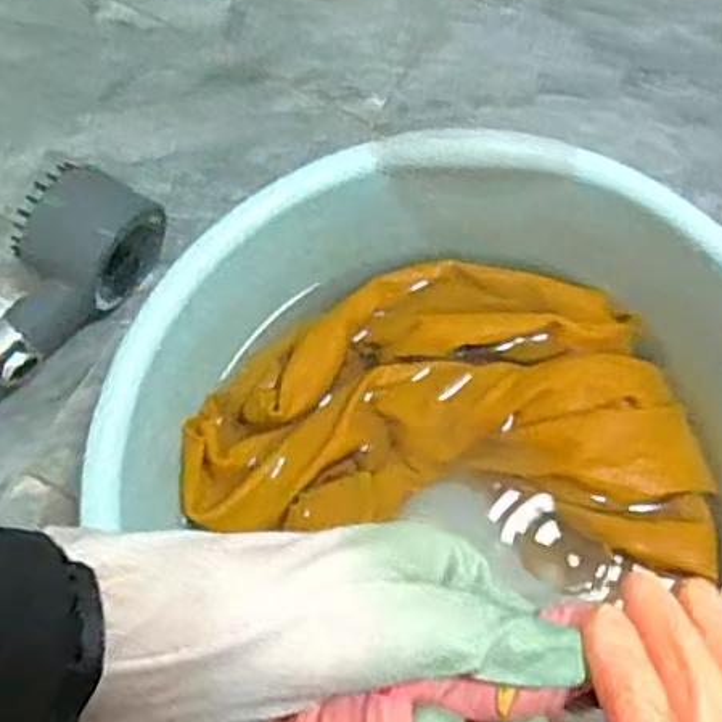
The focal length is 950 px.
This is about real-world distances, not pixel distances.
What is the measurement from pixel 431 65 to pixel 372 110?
5.4 cm

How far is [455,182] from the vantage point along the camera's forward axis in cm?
47.9

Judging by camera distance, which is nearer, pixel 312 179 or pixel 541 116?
pixel 312 179

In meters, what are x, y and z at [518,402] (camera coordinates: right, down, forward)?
(0.084, 0.022, 0.503)

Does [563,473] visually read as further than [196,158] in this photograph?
No

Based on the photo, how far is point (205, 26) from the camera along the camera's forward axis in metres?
0.659

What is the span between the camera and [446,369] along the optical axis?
1.683ft

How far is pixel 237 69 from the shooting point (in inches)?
25.39

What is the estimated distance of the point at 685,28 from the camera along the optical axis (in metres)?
0.640

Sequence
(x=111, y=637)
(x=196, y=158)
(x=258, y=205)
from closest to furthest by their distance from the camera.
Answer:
(x=111, y=637)
(x=258, y=205)
(x=196, y=158)

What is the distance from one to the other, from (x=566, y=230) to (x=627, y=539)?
0.166m

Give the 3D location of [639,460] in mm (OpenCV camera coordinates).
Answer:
(146, 52, 490)

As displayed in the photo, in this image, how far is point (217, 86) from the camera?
64.0 centimetres

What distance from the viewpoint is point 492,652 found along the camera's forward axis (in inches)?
11.79

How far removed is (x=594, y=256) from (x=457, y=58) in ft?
0.692

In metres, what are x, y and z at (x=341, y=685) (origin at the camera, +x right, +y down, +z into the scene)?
(-0.005, 0.098, 0.290)

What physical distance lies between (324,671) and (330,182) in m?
0.247

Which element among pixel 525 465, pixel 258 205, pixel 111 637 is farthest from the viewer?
pixel 525 465

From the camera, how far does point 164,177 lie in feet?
2.034

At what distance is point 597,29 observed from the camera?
646 mm

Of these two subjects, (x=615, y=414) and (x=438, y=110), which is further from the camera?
(x=438, y=110)

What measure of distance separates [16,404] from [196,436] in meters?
0.150
